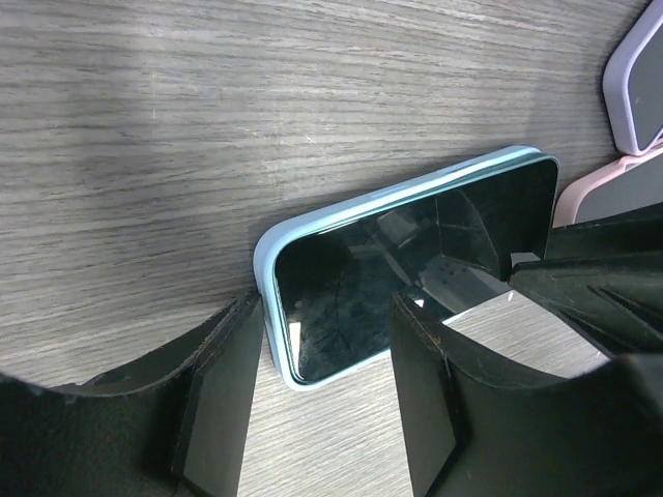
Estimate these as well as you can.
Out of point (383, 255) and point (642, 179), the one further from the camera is point (642, 179).
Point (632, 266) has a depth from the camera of 162 mm.
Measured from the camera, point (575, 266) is 177 mm away.
